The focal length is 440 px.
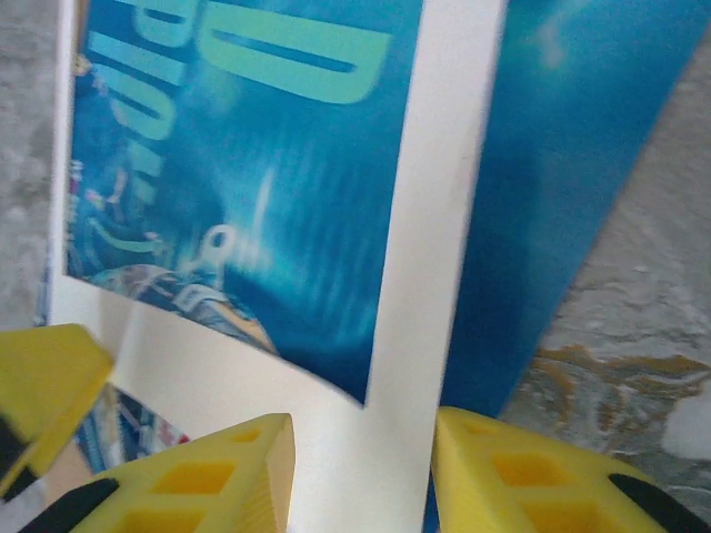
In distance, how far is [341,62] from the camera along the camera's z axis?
13.6cm

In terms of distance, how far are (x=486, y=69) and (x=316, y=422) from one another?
0.117 meters

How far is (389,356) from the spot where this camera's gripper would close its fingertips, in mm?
35

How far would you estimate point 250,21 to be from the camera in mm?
164

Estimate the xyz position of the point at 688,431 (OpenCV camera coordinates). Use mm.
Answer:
(66, 33, 85)

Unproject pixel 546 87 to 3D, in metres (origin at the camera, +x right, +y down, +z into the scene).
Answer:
(0.044, -0.042, 0.100)

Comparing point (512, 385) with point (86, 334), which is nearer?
point (512, 385)

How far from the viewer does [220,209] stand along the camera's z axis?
176 mm

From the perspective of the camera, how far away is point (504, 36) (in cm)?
10.5

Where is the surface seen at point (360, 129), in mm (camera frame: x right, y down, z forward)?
(1, -42, 132)

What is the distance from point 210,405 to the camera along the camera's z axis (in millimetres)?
181

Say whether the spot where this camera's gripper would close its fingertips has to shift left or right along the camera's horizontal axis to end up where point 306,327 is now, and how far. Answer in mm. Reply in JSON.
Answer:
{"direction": "left", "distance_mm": 18}

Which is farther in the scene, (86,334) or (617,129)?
(86,334)

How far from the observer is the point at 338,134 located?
0.138 meters

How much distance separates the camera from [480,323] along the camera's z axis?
0.110 metres

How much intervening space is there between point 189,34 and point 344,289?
0.459 ft

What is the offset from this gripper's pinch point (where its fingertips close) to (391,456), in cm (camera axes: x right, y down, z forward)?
(0.9, 2.0, 3.2)

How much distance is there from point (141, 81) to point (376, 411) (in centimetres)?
19.6

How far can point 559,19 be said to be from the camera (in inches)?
3.87

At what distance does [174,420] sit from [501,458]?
171 mm

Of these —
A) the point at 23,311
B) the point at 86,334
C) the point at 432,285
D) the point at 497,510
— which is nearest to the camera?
the point at 497,510

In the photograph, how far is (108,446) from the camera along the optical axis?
9.52 inches

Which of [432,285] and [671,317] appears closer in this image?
[671,317]

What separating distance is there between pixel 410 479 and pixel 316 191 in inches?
3.63

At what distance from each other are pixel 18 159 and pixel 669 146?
1.368ft

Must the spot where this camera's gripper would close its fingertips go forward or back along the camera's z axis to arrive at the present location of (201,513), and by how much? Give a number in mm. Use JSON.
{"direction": "back", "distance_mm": 36}

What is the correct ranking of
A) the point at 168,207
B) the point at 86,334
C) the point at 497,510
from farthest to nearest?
the point at 168,207 → the point at 86,334 → the point at 497,510
